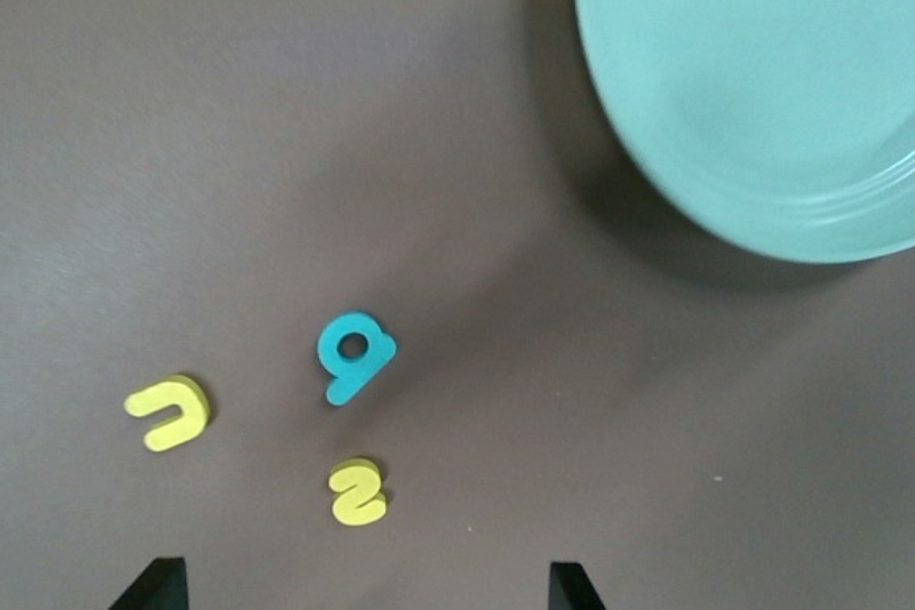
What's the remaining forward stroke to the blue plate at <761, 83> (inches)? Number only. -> 2.8
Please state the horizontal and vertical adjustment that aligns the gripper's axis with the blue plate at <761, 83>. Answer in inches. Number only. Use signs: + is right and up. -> [+5.2, +5.7]
